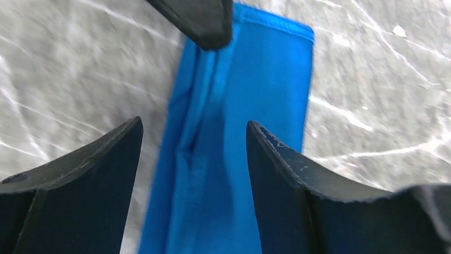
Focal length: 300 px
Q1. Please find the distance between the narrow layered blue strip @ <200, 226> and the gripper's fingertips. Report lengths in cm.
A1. Right now, the narrow layered blue strip @ <200, 226> is 6.5 cm from the gripper tips.

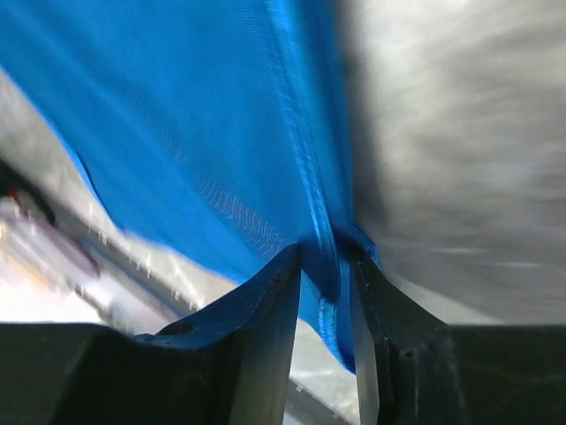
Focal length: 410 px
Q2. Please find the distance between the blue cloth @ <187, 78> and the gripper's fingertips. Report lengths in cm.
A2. Right now, the blue cloth @ <187, 78> is 7.8 cm from the gripper tips.

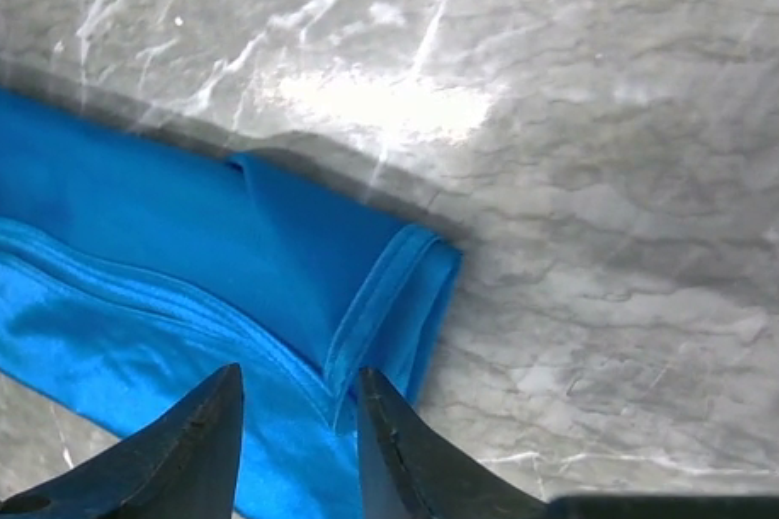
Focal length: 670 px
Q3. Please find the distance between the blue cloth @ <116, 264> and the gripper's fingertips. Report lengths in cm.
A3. Right now, the blue cloth @ <116, 264> is 12.3 cm from the gripper tips.

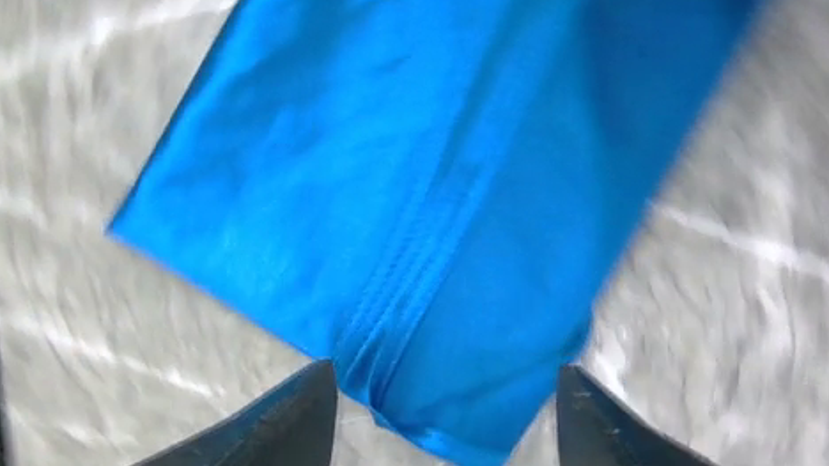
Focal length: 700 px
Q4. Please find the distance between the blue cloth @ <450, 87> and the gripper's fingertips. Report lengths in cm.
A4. Right now, the blue cloth @ <450, 87> is 14.2 cm from the gripper tips.

